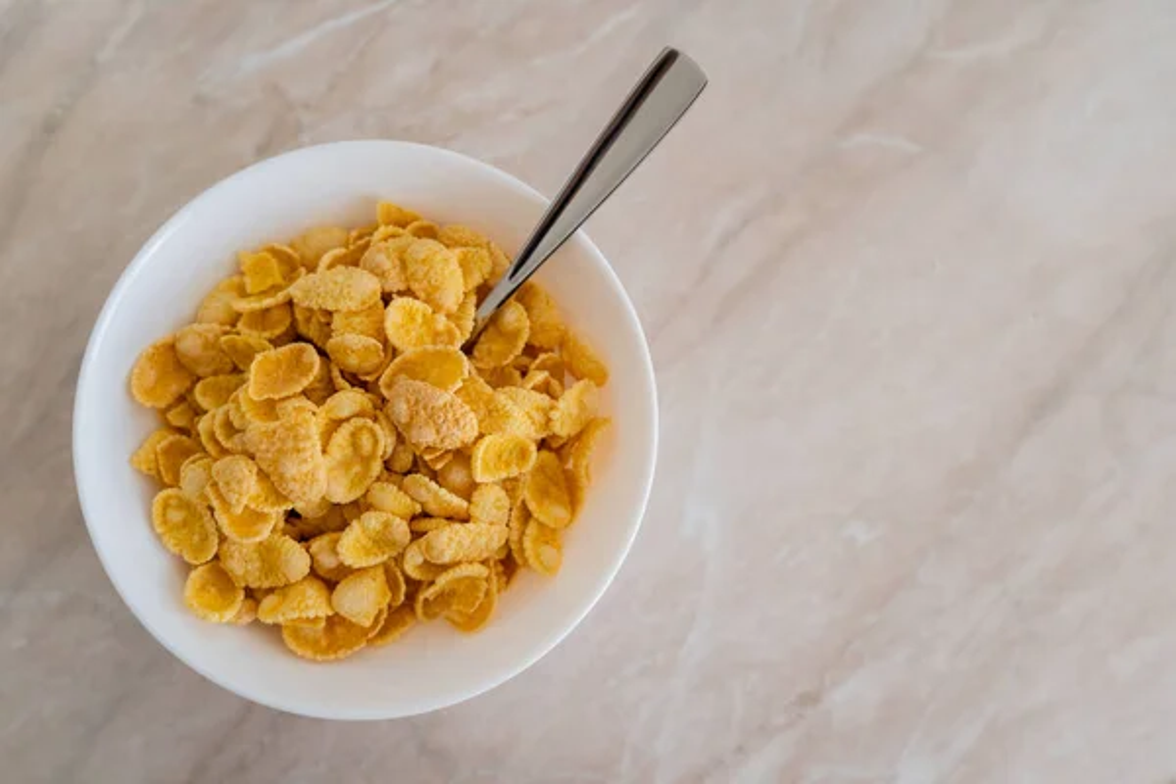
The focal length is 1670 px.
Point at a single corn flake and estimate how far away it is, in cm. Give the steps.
Pixel: (328, 637)
Opposite edges: (283, 641), (379, 630)
Size in pixels = √((379 − 283)² + (641 − 630)²) = 97 px
Actual size ≈ 2.6 cm
Depth = focal length × actual size / size in pixels = 1670 × 2.6 / 97 = 44.8 cm
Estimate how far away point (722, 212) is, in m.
0.535
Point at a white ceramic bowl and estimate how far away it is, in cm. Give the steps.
Pixel: (173, 306)
Opposite edges: (232, 177), (483, 690)
Size in pixels = √((483 − 232)² + (690 − 177)²) = 571 px
Actual size ≈ 15.9 cm
Depth = focal length × actual size / size in pixels = 1670 × 15.9 / 571 = 46.5 cm
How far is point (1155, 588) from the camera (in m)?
0.543
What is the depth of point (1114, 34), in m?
0.553
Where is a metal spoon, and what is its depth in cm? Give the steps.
Pixel: (604, 169)
Opposite edges: (467, 345), (690, 59)
Size in pixels = √((690 − 467)² + (345 − 59)²) = 363 px
Actual size ≈ 9.9 cm
Depth = focal length × actual size / size in pixels = 1670 × 9.9 / 363 = 45.5 cm
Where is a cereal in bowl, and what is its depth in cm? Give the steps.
Pixel: (365, 438)
Opposite edges: (153, 516), (592, 351)
Size in pixels = √((592 − 153)² + (516 − 351)²) = 469 px
Actual size ≈ 12.8 cm
Depth = focal length × actual size / size in pixels = 1670 × 12.8 / 469 = 45.6 cm
